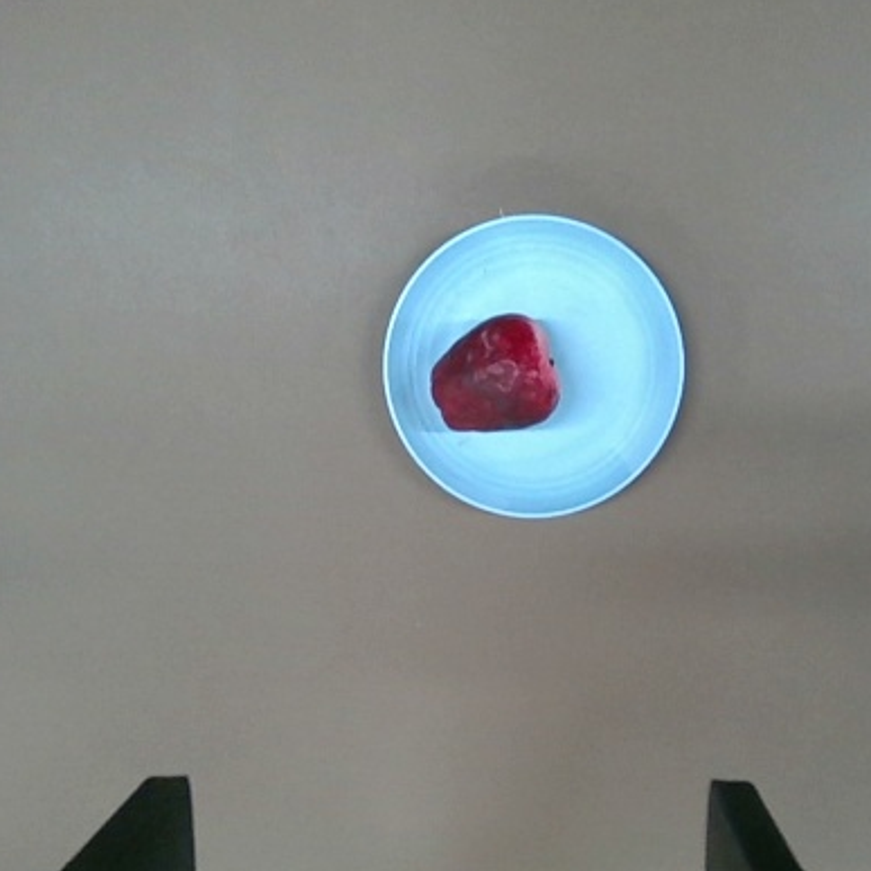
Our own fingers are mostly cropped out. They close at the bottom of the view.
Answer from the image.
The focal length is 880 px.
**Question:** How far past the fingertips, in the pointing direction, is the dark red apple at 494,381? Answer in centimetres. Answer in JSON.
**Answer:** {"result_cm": 38.1}

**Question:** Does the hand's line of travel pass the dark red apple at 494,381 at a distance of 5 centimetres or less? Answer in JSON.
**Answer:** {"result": false}

